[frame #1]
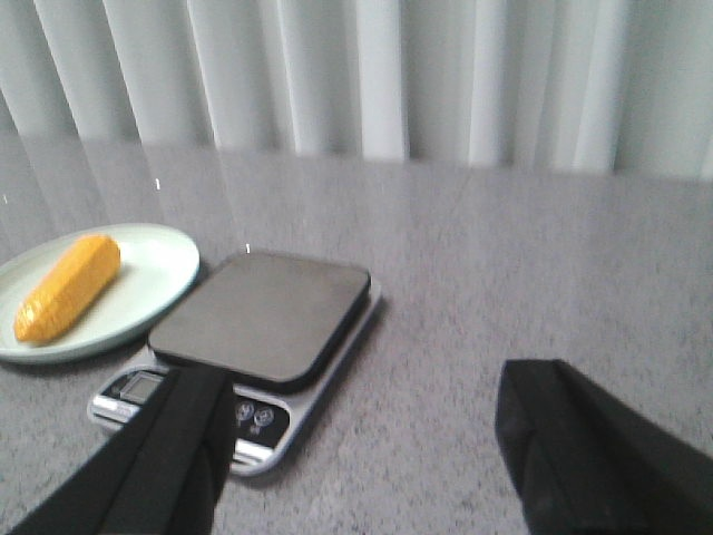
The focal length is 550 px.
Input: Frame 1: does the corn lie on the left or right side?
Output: left
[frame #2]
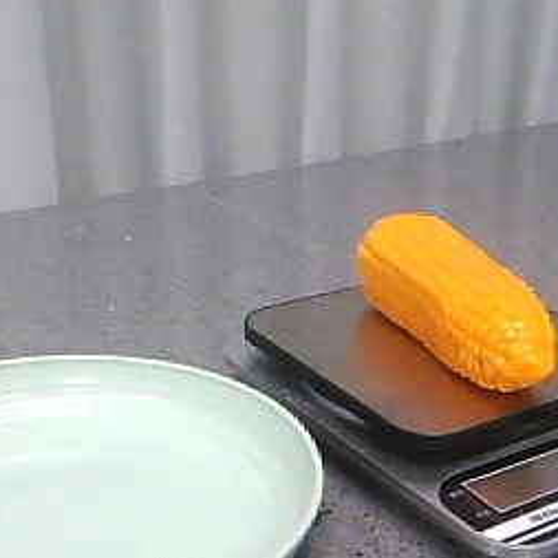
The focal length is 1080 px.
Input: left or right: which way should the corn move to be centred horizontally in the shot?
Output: left
